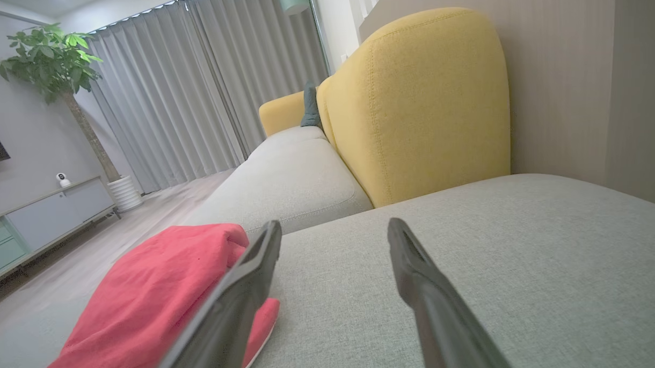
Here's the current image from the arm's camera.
How far does the camera sit from the yellow cushion at (416, 100)? Round it. Write numbers in words.
Fifty-two centimetres.
Which one is farther, camera-wise: pixel (374, 244) or pixel (245, 153)?
Pixel (245, 153).
Nearer to camera: pixel (82, 220), or pixel (202, 111)?
Pixel (82, 220).
